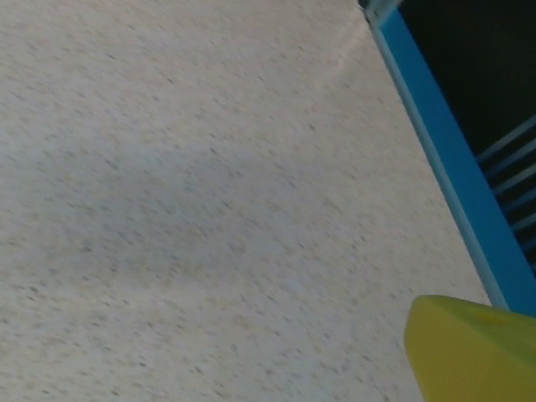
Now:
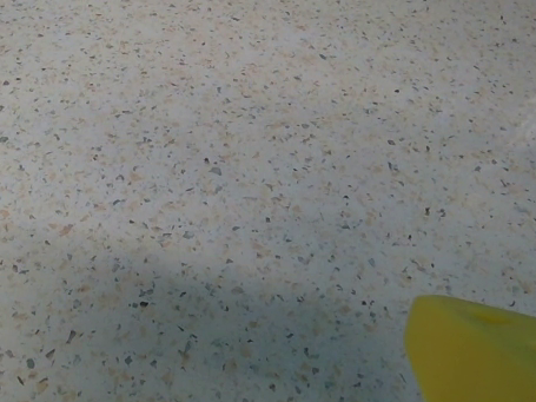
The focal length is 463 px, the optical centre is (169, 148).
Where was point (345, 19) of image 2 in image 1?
[182, 50]
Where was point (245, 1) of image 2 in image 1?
[116, 41]
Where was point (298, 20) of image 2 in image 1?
[152, 54]
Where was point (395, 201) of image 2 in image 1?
[214, 170]
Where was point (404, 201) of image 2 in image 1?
[219, 169]
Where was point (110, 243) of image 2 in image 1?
[61, 219]
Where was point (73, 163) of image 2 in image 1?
[27, 174]
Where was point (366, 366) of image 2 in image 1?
[202, 258]
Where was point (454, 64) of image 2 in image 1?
[247, 77]
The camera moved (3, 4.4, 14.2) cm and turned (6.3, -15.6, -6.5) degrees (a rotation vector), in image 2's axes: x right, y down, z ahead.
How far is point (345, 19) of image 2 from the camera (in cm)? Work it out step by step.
In image 1: (182, 50)
Lens distortion: small
With the camera's turn undone = (182, 50) rotated by (-6.3, 15.6, 6.5) degrees = (320, 108)
Shift in y = 108 - 19 = 89 px
Pixels from centre = 108 - 148 = -40 px
Depth = (focal length · move down - pixels from centre · move ahead) / shift = (463 · 4.4 - (-40) · 14.2) / 89 = (2037.2 - (-568)) / 89 = 2605.2 / 89 = 29.3 cm
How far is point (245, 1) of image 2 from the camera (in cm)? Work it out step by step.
In image 1: (116, 41)
Lens distortion: small
With the camera's turn undone = (116, 41) rotated by (-6.3, 15.6, 6.5) degrees = (252, 95)
Shift in y = 95 - 1 = 94 px
Pixels from centre = 95 - 148 = -53 px
Depth = (focal length · move down - pixels from centre · move ahead) / shift = (463 · 4.4 - (-53) · 14.2) / 94 = (2037.2 - (-752.6)) / 94 = 2789.8 / 94 = 29.7 cm
